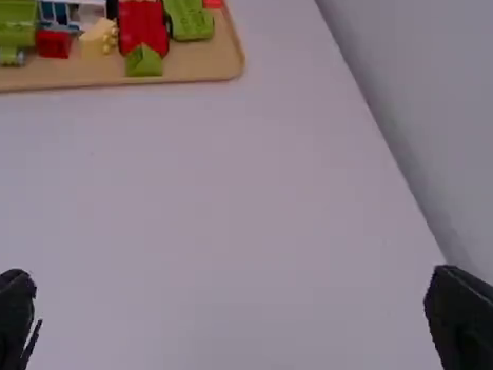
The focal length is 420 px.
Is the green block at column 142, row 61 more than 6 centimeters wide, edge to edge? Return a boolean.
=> false
